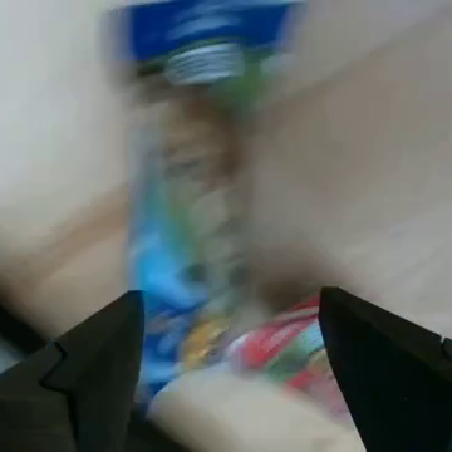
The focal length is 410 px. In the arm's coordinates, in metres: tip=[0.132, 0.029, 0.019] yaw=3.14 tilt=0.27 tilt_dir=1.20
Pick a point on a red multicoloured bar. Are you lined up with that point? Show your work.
Red multicoloured bar: at (290, 352)
Where the gripper would land: (229, 280)
Offset right in the image ≈ 0.022 m
Offset up in the image ≈ -0.031 m
Image right, in the arm's axes = (cos(yaw), sin(yaw)) = (cos(3.14), sin(3.14)) = (-1.000, 0.002)
Image up, in the arm's axes = (-sin(yaw), cos(yaw)) = (-0.002, -1.000)
Move = offset right * image right + offset up * image up = 0.022 * (-1.000, 0.002) + (-0.031) * (-0.002, -1.000) = (-0.022, 0.031) m
Target = tip + move = (0.132, 0.029) + (-0.022, 0.031) = (0.110, 0.060) m
Distance to move = sqrt((-0.022)^2 + 0.031^2) = 0.038 m
Lined up (within 0.02 m)? 0.038 >= 0.02, so no
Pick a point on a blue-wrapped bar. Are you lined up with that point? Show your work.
Blue-wrapped bar: at (188, 251)
Where the gripper would land: (229, 280)
Offset right in the image ≈ -0.011 m
Offset up in the image ≈ 0.010 m
Image right, in the arm's axes = (cos(yaw), sin(yaw)) = (cos(3.14), sin(3.14)) = (-1.000, 0.002)
Image up, in the arm's axes = (-sin(yaw), cos(yaw)) = (-0.002, -1.000)
Move = offset right * image right + offset up * image up = -0.011 * (-1.000, 0.002) + 0.010 * (-0.002, -1.000) = (0.011, -0.010) m
Target = tip + move = (0.132, 0.029) + (0.011, -0.010) = (0.143, 0.019) m
Distance to move = sqrt(0.011^2 + (-0.010)^2) = 0.015 m
Lined up (within 0.02 m)? 0.015 < 0.02, so yes
